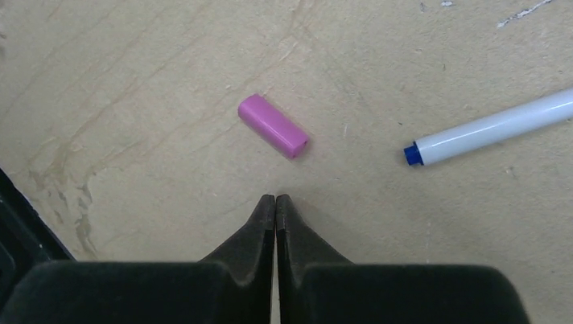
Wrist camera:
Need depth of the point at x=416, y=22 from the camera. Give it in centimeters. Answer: ~13.0 cm.
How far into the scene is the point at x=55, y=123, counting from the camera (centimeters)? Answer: ~19.1 cm.
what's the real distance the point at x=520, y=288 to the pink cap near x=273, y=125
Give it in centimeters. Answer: ~11.1 cm.
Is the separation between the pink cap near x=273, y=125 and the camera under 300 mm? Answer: Yep.
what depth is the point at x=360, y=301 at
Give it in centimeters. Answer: ~3.2 cm.
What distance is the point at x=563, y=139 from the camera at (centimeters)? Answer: ~11.9 cm.
